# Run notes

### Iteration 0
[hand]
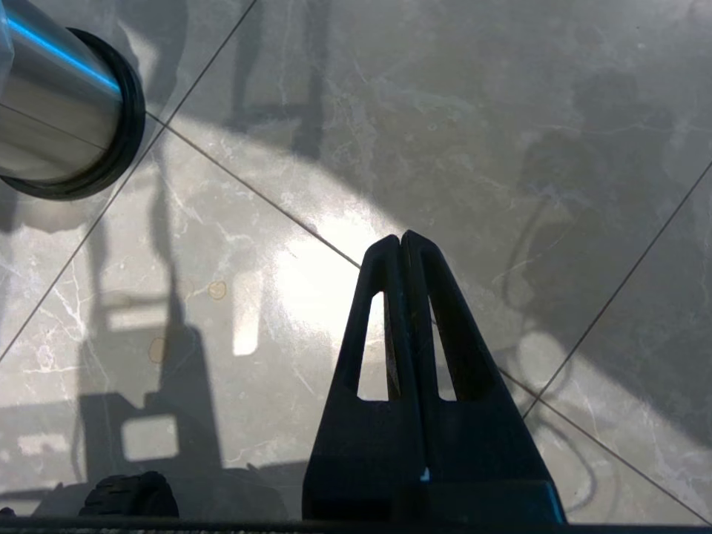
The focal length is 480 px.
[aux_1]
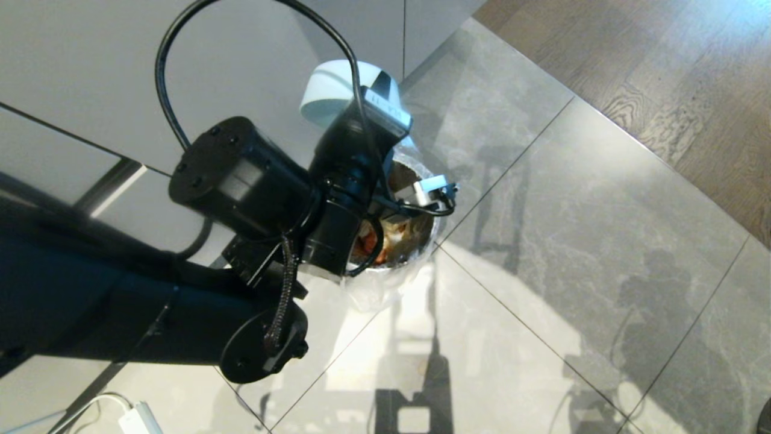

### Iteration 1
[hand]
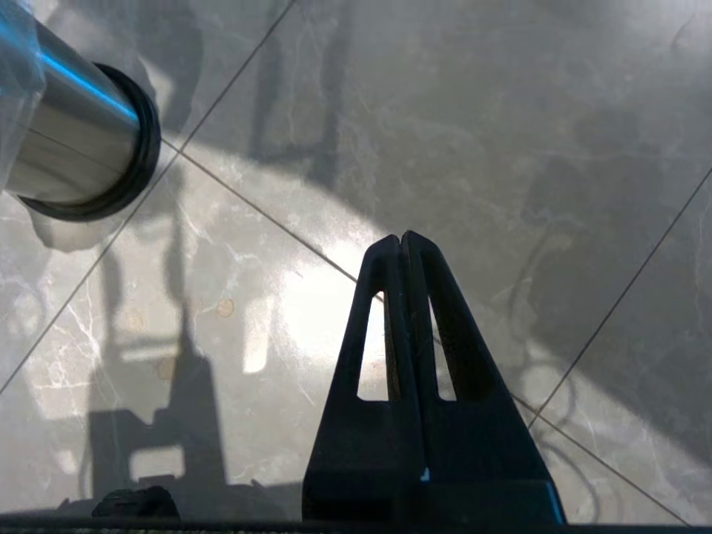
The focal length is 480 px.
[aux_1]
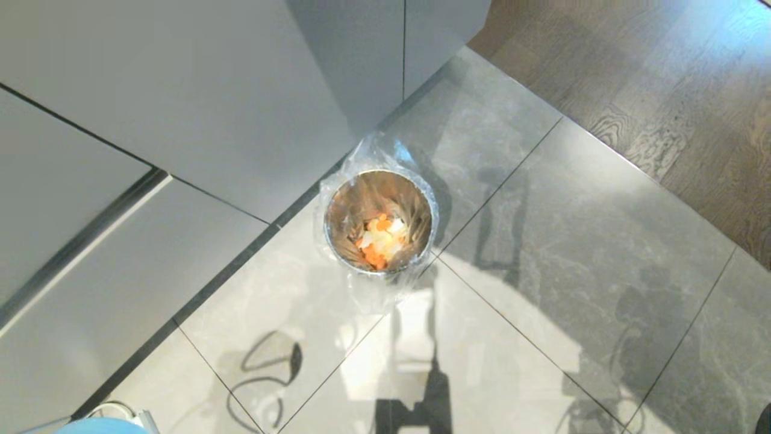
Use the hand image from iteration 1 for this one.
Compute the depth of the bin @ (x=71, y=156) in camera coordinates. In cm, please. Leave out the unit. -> 54.0
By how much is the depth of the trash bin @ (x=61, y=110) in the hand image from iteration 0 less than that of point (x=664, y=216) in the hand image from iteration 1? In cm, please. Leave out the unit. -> 8.5
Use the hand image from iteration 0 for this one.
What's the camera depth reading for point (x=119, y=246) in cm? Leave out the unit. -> 62.7
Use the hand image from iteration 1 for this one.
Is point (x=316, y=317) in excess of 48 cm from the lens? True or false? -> true
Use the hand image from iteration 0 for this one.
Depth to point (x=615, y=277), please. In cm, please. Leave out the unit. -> 57.5
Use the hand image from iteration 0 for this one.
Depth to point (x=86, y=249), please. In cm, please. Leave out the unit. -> 63.0
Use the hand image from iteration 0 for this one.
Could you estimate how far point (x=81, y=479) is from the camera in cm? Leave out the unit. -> 62.4
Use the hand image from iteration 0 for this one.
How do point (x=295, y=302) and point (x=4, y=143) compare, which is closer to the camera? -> point (x=4, y=143)
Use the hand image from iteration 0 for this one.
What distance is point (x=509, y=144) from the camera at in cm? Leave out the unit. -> 59.0
